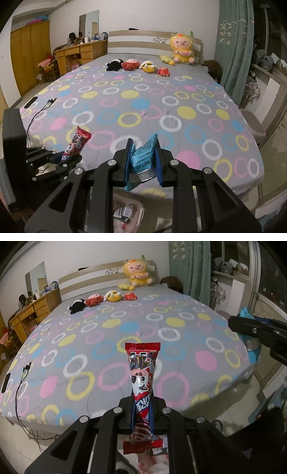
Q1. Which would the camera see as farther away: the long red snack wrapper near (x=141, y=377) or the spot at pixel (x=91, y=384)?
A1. the spot at pixel (x=91, y=384)

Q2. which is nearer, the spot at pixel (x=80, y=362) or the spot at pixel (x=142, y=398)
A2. the spot at pixel (x=142, y=398)

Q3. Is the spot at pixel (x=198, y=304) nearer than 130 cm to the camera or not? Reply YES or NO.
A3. YES

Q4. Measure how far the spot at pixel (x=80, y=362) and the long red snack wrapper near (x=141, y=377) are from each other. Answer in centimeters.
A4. approximately 36.1 cm

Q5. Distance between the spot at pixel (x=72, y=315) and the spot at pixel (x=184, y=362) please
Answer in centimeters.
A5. approximately 99.4 cm

